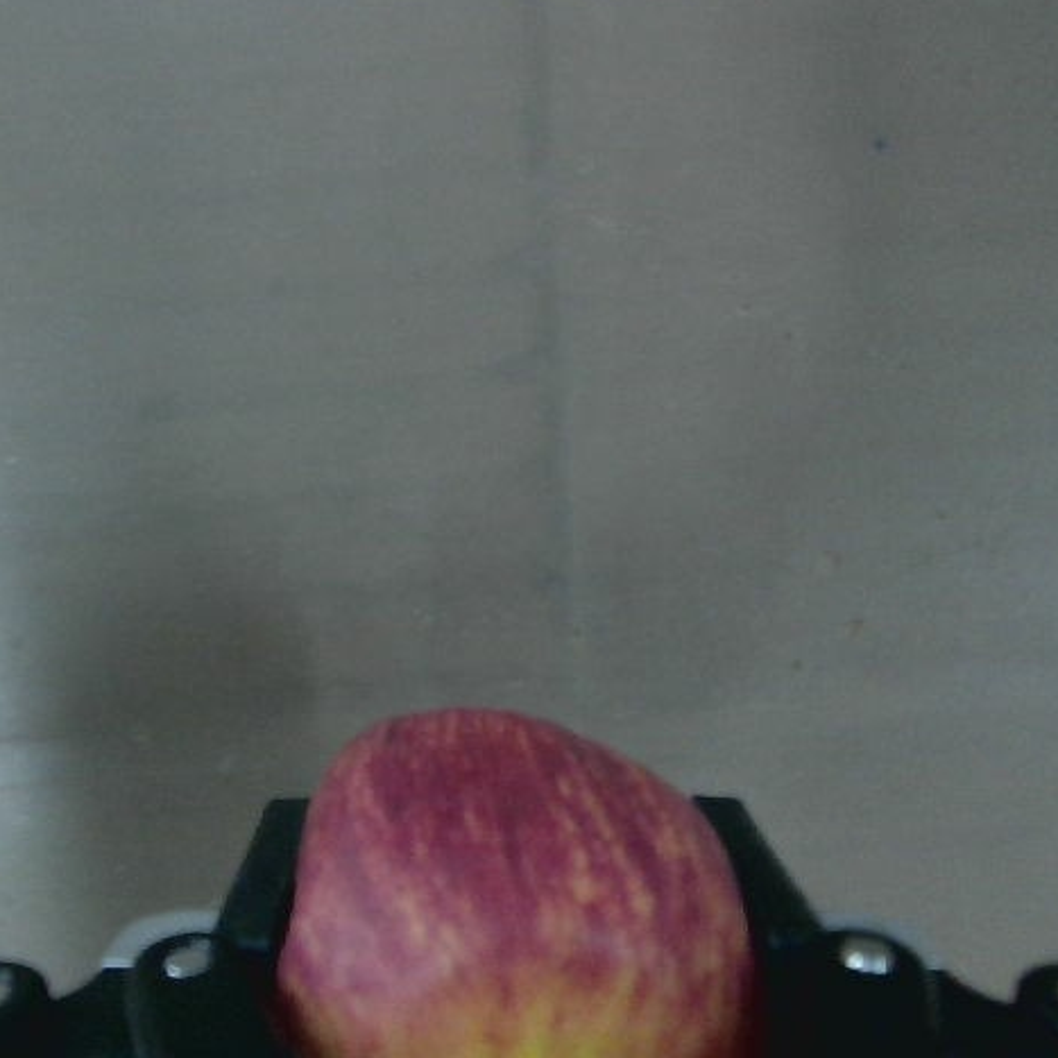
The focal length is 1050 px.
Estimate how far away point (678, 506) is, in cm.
19.3
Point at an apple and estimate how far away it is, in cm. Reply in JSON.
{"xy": [515, 893], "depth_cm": 10.2}
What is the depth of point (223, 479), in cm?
19.5
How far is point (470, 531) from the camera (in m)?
0.195
